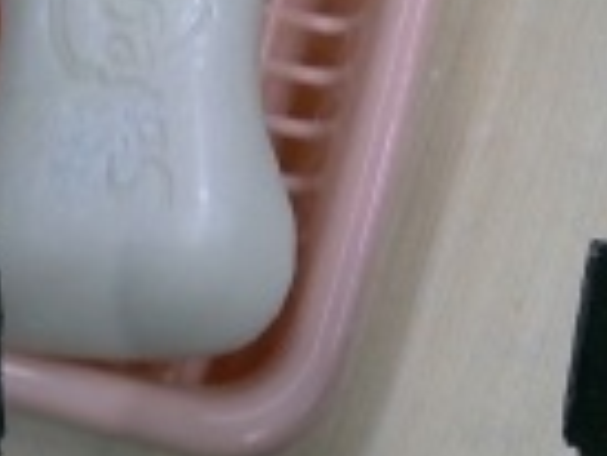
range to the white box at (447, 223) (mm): not in this picture
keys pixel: not visible
